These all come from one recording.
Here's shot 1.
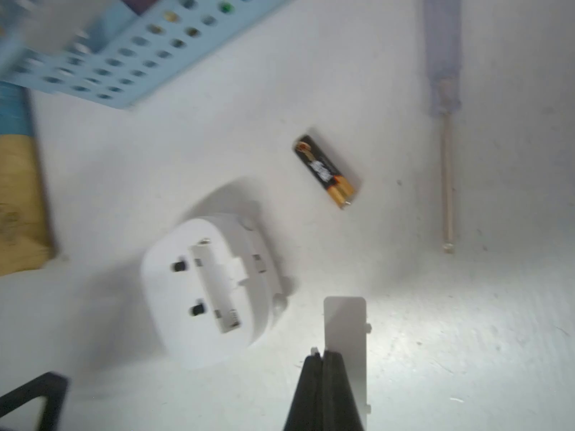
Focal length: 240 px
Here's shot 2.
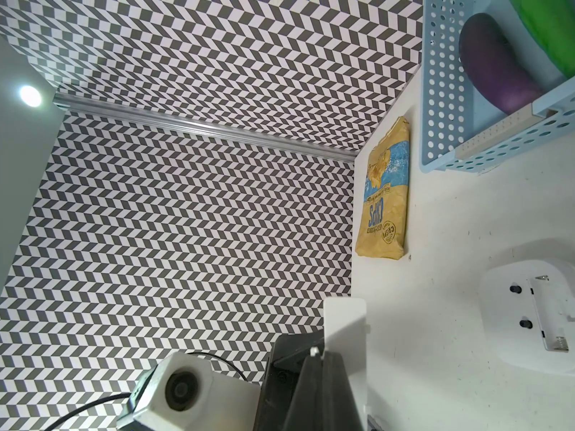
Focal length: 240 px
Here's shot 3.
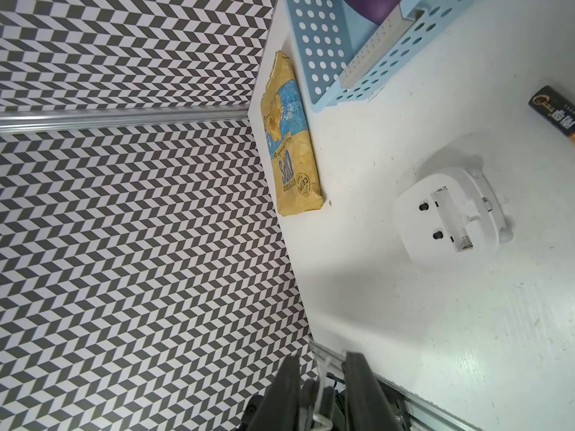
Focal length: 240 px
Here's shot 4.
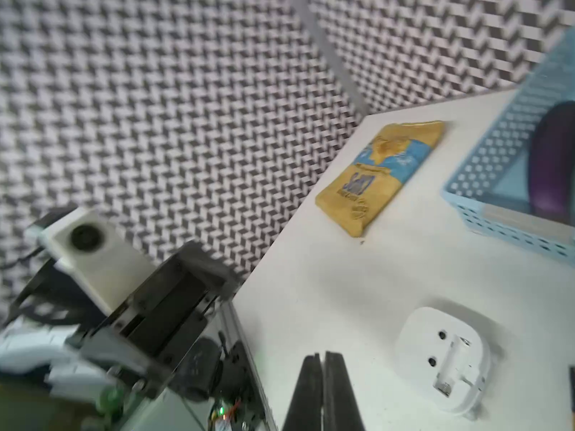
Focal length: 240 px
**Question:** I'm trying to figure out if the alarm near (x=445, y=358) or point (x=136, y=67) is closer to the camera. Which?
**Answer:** the alarm near (x=445, y=358)

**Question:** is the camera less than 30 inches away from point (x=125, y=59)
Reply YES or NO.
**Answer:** YES

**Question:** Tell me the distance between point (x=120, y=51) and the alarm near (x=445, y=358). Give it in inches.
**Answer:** about 29.2 inches

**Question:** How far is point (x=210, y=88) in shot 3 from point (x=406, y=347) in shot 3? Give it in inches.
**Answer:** about 29.1 inches

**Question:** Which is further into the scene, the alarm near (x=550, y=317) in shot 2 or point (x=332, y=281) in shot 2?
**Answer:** point (x=332, y=281) in shot 2

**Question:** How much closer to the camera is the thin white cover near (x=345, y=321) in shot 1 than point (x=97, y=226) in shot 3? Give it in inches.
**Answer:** 20.5 inches

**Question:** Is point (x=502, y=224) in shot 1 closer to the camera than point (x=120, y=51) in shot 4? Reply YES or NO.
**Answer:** YES

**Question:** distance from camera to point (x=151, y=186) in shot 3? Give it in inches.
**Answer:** about 26.5 inches

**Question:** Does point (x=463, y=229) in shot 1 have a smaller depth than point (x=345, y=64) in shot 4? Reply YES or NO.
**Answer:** YES

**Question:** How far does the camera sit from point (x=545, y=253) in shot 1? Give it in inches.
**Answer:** about 4.3 inches

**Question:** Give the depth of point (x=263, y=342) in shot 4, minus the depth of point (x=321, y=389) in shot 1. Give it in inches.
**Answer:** 16.4 inches

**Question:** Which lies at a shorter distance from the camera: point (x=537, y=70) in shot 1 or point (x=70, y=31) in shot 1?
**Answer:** point (x=537, y=70) in shot 1

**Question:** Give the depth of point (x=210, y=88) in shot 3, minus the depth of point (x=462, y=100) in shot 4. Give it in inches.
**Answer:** 7.9 inches

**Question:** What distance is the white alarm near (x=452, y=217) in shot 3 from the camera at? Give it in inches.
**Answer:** about 8.0 inches

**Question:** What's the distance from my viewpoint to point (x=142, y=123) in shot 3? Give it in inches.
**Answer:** about 27.4 inches

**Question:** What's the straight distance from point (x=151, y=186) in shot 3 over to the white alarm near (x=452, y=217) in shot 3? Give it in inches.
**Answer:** about 27.3 inches

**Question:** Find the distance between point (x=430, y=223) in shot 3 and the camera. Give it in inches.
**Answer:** about 8.8 inches

